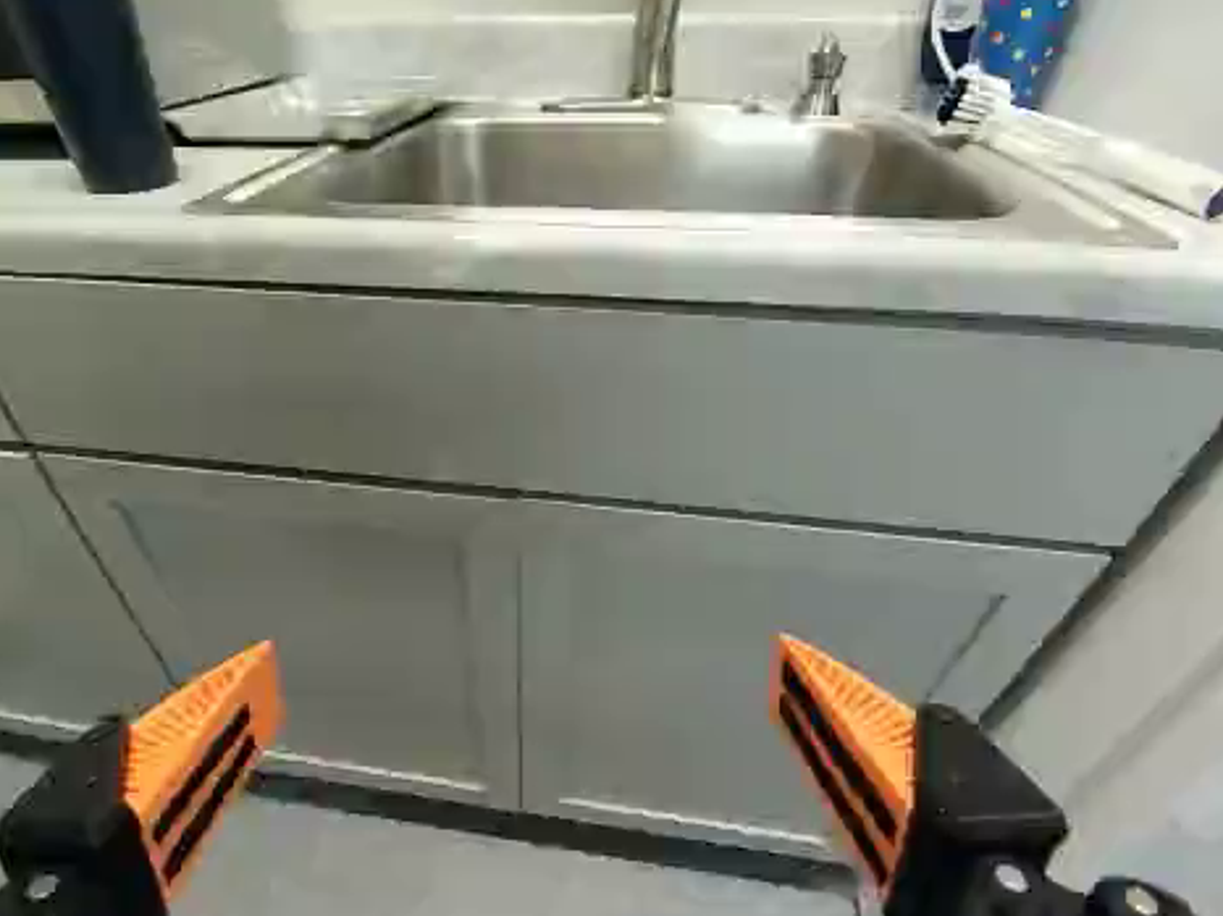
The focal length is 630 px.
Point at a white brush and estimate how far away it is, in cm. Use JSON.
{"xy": [977, 106], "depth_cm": 54.8}
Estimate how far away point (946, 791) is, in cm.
11.3
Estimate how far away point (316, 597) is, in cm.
64.9
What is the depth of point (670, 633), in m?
0.593
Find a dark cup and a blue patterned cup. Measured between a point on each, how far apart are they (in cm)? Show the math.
Dark cup: pixel (66, 1), depth ≈ 40.4 cm
Blue patterned cup: pixel (1016, 40), depth ≈ 60.7 cm
Gap in the image plane ≈ 80.7 cm
Depth gap = 60.7 - 40.4 = 20.3 cm
Distance = √(gap in the image plane² + depth gap²) = √(80.7² + 20.3²) = 83.2 cm
